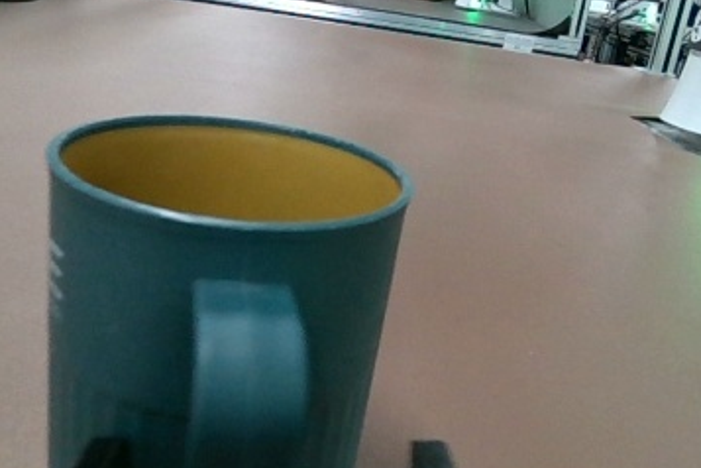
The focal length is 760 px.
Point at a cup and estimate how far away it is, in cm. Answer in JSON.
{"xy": [224, 248], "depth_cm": 12.9}
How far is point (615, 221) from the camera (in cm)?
49.7
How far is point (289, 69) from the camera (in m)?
0.904
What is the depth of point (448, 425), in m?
0.249
